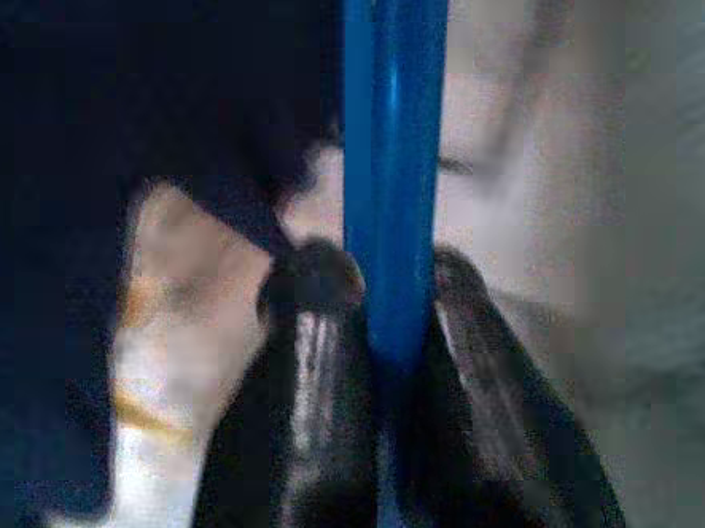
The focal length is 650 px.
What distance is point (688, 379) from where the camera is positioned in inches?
16.78

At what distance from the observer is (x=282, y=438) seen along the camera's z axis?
0.195ft

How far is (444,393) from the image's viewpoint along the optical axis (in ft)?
0.216

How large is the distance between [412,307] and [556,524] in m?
0.024

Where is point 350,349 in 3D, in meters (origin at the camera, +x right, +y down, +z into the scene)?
(0.000, 0.009, 0.068)

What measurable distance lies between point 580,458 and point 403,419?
0.019 m

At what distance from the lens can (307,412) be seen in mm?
61

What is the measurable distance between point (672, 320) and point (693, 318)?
0.019 metres

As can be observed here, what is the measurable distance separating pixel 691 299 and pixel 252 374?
428 millimetres

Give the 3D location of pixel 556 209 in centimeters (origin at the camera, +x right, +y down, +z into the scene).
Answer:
(25.8, -7.1, 83.0)

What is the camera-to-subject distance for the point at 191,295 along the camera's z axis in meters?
0.825

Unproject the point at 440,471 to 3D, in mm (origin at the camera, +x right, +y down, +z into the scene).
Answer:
(8, 20, 63)

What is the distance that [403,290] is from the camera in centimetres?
6.9

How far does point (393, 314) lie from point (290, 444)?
19 millimetres

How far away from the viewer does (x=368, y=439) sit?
0.204 feet

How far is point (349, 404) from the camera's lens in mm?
63

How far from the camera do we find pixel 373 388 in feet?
0.229
